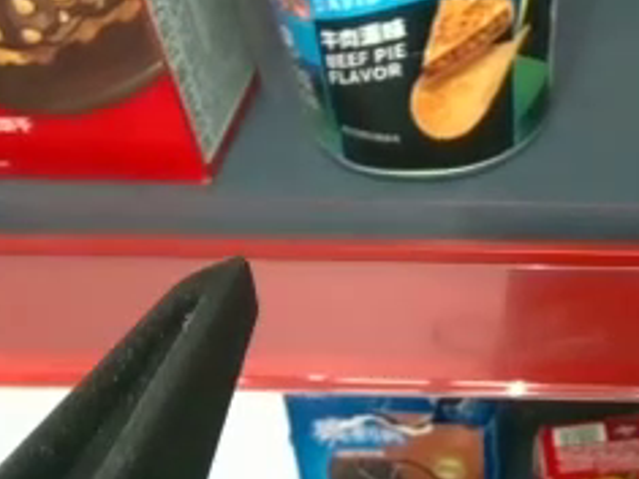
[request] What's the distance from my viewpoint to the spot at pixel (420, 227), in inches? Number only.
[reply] 8.4
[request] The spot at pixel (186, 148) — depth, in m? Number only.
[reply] 0.226
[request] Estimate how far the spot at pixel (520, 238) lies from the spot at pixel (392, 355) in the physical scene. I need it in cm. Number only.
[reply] 4.2
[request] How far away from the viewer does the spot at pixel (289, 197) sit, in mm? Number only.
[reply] 222
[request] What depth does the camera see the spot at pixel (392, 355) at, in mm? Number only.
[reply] 217
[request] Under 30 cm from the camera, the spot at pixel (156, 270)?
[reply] Yes.
